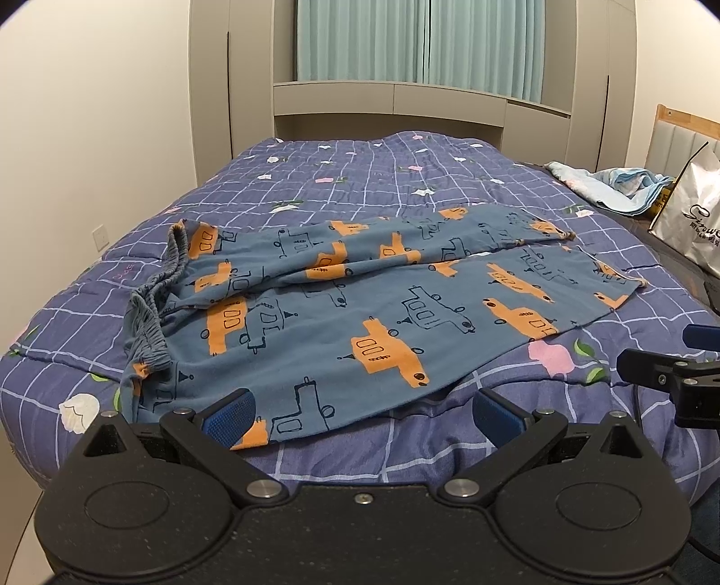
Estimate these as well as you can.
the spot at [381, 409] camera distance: 0.21 m.
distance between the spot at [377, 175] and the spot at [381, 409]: 0.70 m.
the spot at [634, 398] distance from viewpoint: 0.20 m.
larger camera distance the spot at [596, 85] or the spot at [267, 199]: The spot at [596, 85].
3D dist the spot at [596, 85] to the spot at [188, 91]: 2.59 m.
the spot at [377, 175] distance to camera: 0.79 m.
